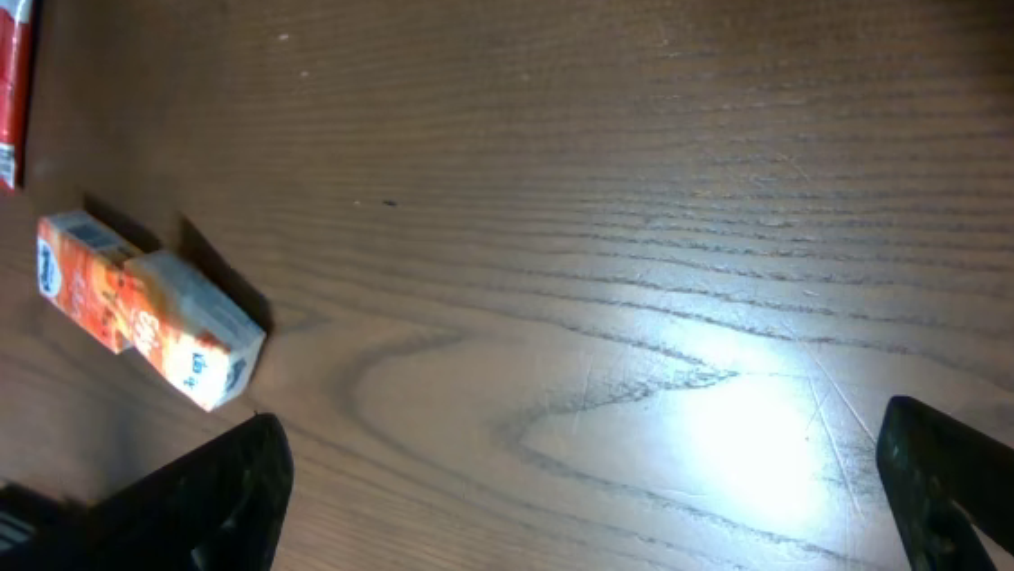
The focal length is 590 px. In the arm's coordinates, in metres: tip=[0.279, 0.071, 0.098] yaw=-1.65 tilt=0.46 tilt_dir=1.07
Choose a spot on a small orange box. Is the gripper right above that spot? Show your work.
Small orange box: pixel (81, 249)
Where the gripper would land: (710, 276)
Error right in the image ≈ -0.333 m
Error up in the image ≈ -0.023 m (measured in the arm's xy plane; from this camera angle, the point appears above the landing spot)
Image right, in the arm's axes = (cos(yaw), sin(yaw)) = (cos(-1.65), sin(-1.65)) = (-0.079, -0.997)
Image up, in the arm's axes = (-sin(yaw), cos(yaw)) = (0.997, -0.079)
Move = error right × image right + error up × image up = -0.333 × (-0.079, -0.997) + (-0.023) × (0.997, -0.079) = (0.003, 0.334) m
Goal = tip + move = (0.279, 0.071) + (0.003, 0.334) = (0.282, 0.405) m
Length of the move = √(0.003² + 0.334²) = 0.334 m
Lined up (within 0.02 m)? 0.334 ≥ 0.02, so no
